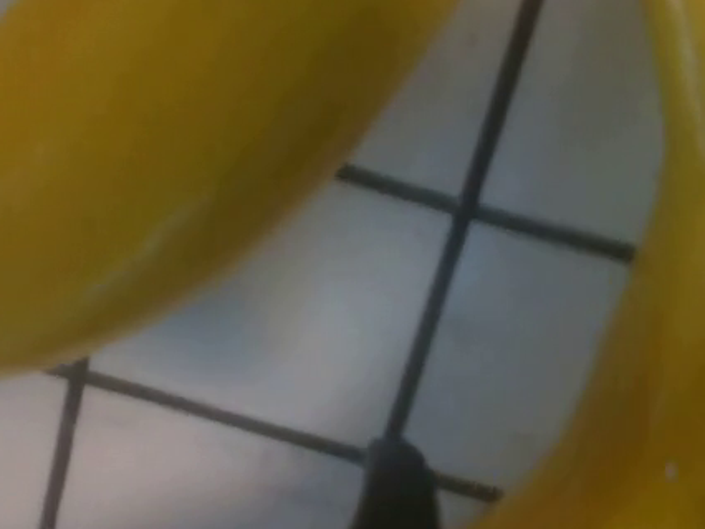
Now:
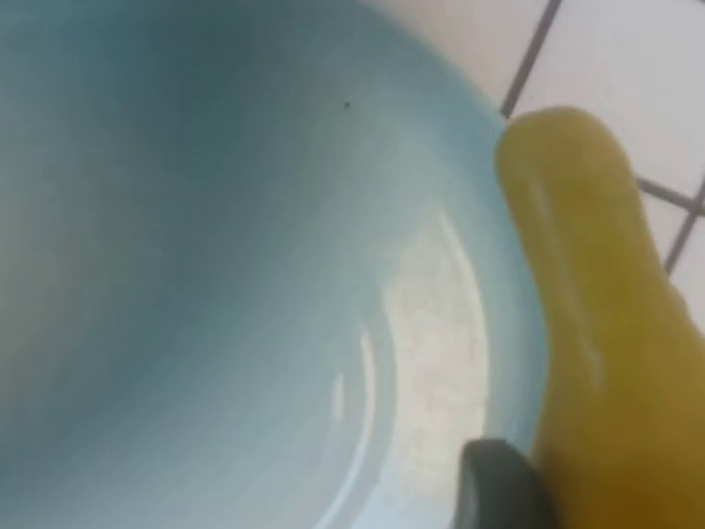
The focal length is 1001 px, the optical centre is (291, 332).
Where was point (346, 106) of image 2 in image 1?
out of view
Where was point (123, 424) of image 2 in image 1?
out of view
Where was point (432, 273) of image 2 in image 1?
out of view
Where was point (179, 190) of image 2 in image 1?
out of view
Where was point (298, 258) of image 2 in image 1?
out of view
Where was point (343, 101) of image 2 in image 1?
out of view
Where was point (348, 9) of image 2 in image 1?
out of view
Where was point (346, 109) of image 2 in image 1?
out of view
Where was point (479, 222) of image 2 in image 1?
out of view
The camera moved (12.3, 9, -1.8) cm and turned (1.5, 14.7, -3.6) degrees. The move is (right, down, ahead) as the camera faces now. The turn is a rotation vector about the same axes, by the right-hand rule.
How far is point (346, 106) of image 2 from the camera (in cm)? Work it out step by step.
Same point in image 1: out of view, so can't triangulate
Depth ~ 19.8 cm
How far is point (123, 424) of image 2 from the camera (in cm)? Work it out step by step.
Same point in image 1: out of view, so can't triangulate
Depth ~ 21.0 cm
